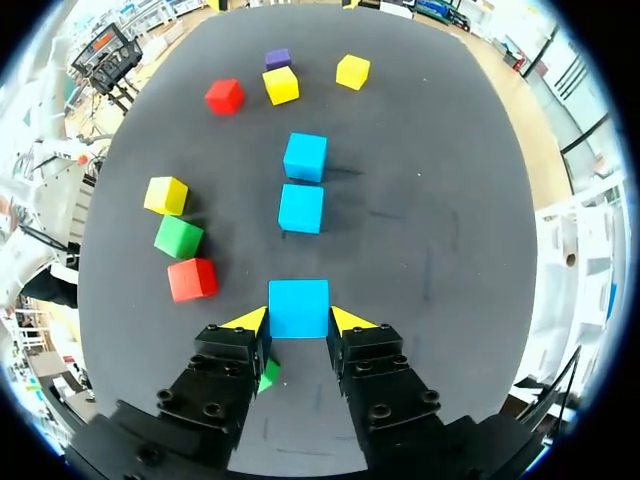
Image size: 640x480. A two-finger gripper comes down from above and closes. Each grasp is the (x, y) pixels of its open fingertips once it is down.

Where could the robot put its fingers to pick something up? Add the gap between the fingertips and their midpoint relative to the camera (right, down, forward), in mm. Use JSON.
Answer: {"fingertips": [[271, 209], [335, 217]], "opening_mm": 53, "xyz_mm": [-2, -16, 172]}

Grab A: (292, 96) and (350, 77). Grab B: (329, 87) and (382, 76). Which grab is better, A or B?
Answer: B

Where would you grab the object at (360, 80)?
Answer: [[333, 70], [372, 84]]

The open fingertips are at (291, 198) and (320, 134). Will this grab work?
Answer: No

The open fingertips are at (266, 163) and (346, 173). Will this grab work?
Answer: Yes

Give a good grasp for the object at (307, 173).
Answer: [[278, 158], [336, 168]]

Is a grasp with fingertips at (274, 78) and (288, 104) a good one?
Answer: Yes

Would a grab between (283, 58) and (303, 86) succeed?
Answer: No

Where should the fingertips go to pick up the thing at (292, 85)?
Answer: [[258, 97], [303, 84]]

